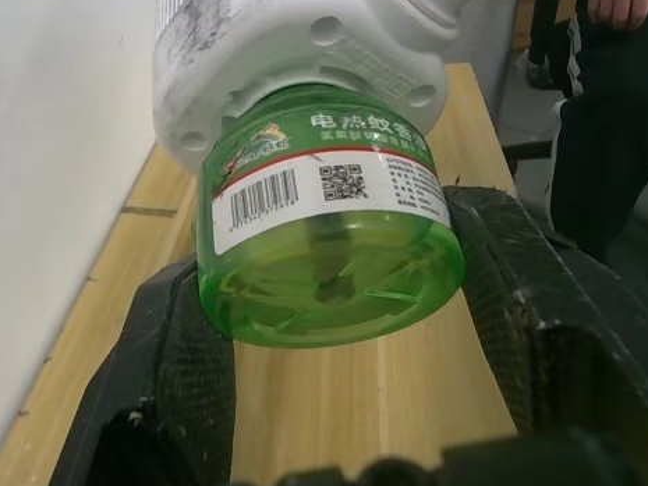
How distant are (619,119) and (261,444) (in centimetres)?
82.7

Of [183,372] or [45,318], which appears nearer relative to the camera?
[183,372]

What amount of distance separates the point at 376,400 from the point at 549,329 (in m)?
0.242

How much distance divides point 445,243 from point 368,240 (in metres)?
0.012

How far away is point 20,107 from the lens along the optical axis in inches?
11.78

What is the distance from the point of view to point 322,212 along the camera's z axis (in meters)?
0.072

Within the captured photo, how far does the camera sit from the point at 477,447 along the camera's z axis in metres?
0.064

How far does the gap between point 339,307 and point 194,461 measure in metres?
0.033

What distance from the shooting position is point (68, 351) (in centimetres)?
30.5

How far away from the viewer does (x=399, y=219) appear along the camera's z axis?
0.244 feet

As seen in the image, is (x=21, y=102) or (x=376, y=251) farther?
(x=21, y=102)

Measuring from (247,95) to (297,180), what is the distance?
1.09 inches

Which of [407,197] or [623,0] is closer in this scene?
[407,197]

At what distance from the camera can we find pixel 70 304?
0.362 meters

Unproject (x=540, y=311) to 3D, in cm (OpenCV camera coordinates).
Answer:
(2.5, 0.8, 6.5)

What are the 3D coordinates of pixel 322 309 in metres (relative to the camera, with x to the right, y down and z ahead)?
(0.000, 0.011, 0.090)

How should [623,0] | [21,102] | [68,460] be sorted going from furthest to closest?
[623,0]
[21,102]
[68,460]

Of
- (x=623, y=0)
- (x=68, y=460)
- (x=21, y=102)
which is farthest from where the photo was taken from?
(x=623, y=0)

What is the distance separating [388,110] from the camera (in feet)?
0.282

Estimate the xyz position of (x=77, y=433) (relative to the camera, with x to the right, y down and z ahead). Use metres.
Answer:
(-0.029, 0.022, 0.064)

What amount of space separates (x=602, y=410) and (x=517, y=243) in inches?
0.87

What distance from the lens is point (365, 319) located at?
0.095 m

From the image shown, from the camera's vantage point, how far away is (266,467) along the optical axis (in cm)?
26.8
